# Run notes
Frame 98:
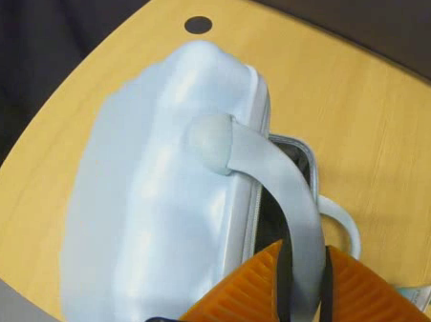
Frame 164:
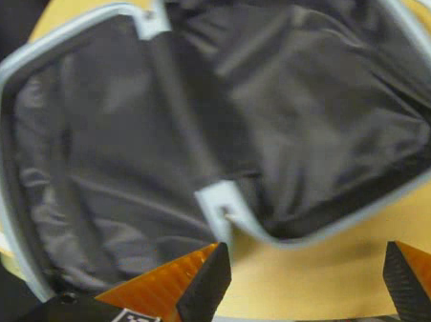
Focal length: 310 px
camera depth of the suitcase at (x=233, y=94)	29.4 cm.
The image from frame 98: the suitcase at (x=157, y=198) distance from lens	15.9 cm.
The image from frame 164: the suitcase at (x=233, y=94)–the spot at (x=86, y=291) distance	27.3 cm.
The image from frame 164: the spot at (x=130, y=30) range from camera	28.0 cm.
